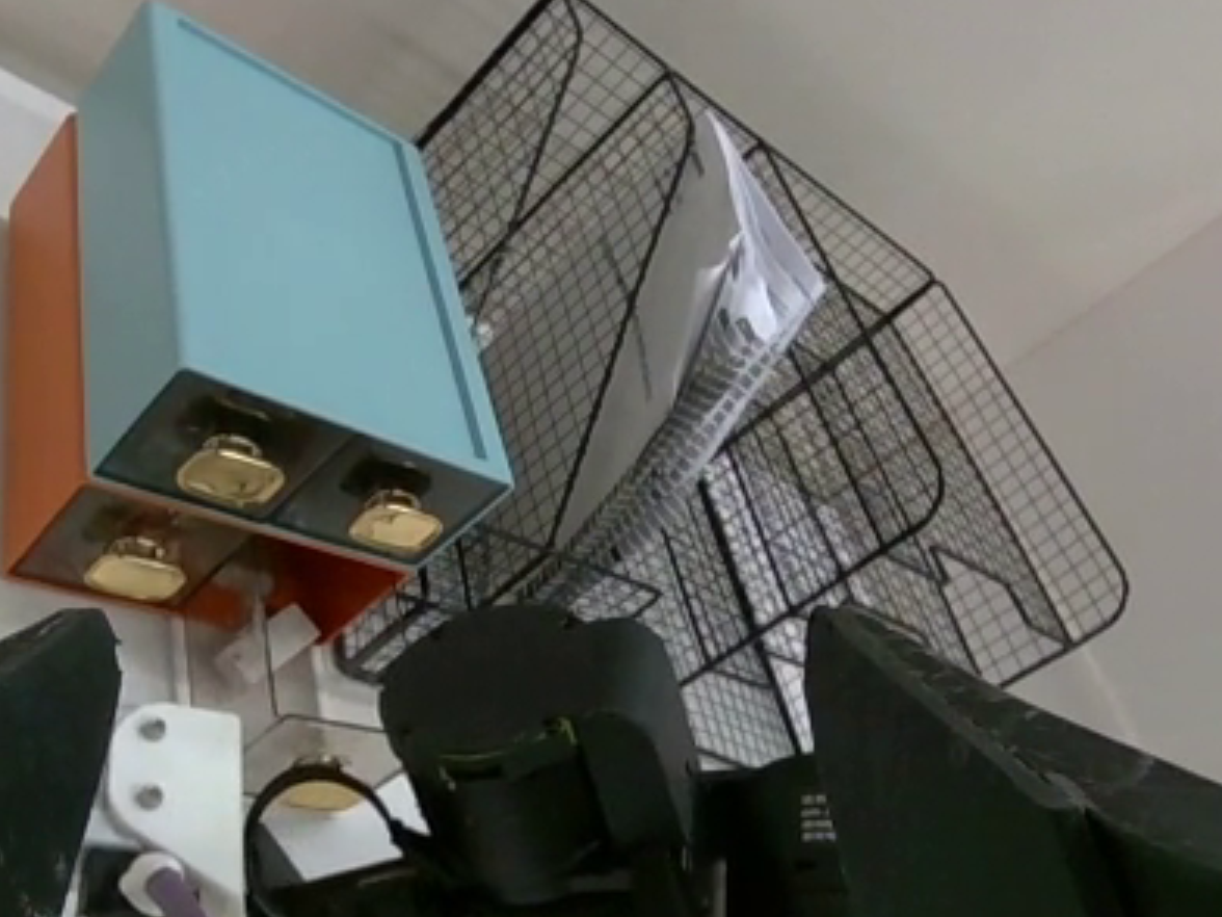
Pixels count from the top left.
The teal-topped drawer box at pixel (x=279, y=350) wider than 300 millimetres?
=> No
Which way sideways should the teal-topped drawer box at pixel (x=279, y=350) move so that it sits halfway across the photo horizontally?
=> Right
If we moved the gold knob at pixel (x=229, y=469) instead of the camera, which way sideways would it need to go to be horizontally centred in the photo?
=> Right
